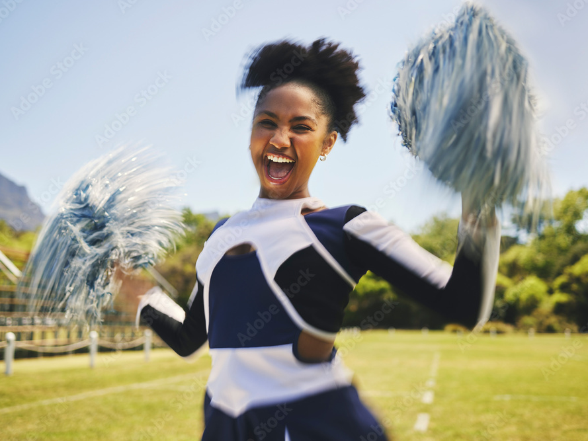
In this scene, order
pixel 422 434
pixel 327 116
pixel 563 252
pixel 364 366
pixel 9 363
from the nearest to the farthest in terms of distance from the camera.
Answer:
pixel 327 116
pixel 422 434
pixel 9 363
pixel 364 366
pixel 563 252

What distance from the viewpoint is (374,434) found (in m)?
1.15

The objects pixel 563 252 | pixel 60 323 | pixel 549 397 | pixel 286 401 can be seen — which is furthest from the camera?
pixel 563 252

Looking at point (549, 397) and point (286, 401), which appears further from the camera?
point (549, 397)

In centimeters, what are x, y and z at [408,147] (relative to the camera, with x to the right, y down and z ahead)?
(28, -18, 118)

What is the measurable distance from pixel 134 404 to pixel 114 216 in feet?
23.4

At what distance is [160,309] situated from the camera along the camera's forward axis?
167cm

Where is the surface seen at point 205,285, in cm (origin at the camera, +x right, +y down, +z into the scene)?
(-25, 19, 141)

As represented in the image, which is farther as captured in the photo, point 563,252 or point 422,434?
point 563,252

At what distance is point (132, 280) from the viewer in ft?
5.96

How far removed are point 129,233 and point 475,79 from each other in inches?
49.6

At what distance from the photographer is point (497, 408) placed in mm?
7694

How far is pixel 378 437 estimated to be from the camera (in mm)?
1150

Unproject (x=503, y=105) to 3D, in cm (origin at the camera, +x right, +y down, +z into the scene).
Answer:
(42, -23, 98)

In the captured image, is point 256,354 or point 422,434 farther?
point 422,434

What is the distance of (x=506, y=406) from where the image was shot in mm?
7937

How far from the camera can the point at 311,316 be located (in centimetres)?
117

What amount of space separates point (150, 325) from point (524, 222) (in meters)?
1.21

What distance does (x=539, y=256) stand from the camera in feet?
154

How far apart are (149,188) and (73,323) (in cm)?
56

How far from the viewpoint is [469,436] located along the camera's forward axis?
5.86 metres

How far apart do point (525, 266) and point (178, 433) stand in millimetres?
47266

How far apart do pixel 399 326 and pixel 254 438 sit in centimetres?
4709
